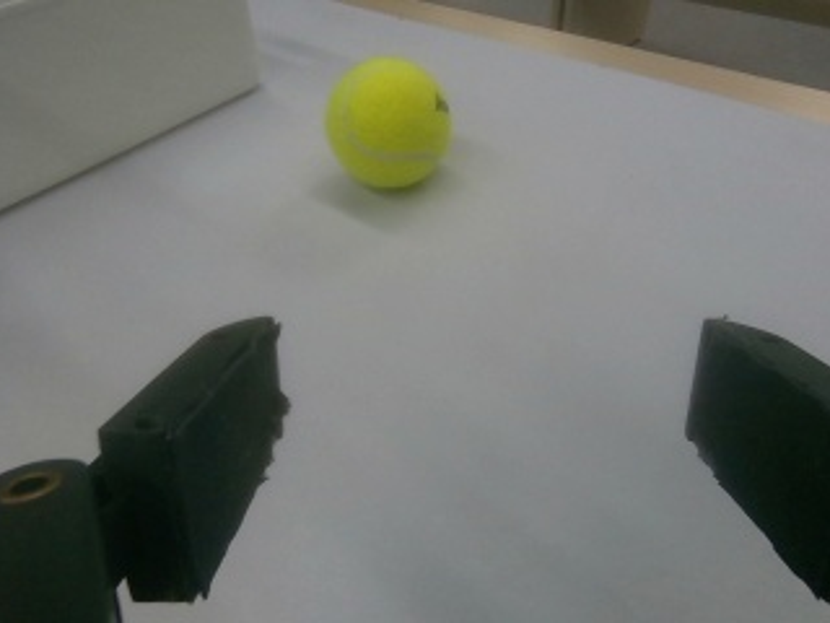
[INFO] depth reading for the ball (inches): 10.8
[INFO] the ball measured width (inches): 2.5
